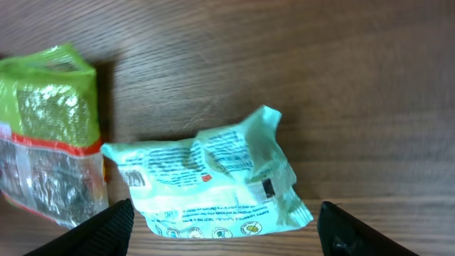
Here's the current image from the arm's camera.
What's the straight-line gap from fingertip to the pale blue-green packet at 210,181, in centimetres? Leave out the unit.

4.1

